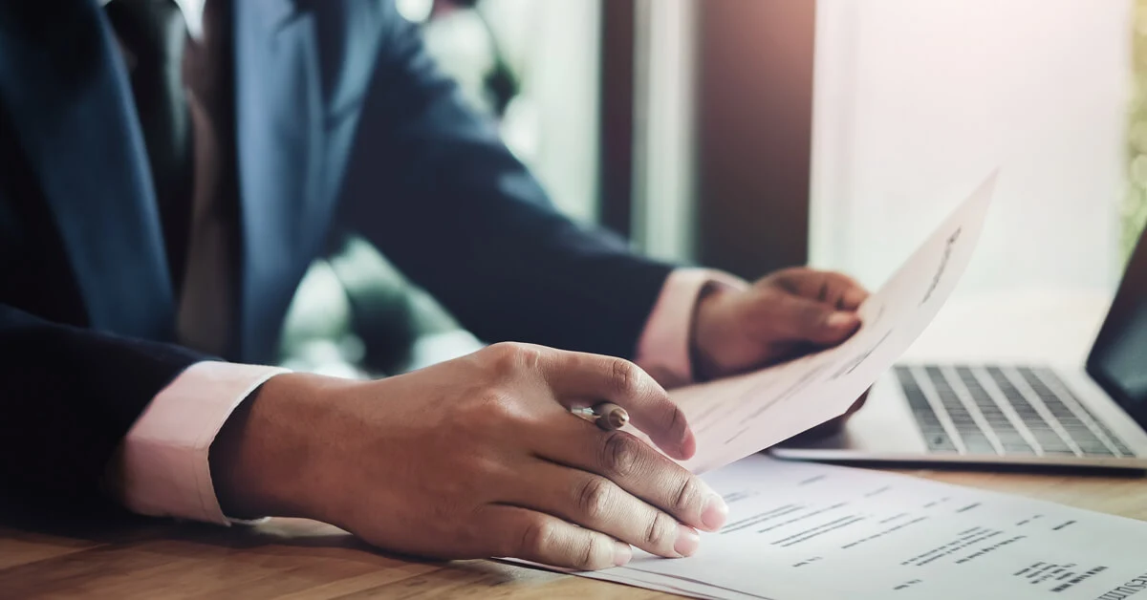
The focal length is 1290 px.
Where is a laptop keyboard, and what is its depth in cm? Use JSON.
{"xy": [1003, 413], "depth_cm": 74.5}
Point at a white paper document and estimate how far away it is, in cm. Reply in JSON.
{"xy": [837, 367], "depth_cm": 56.5}
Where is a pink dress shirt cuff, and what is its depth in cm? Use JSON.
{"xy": [183, 441], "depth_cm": 55.7}
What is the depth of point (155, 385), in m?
0.570
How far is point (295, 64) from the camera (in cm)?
99.8
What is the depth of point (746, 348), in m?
0.798
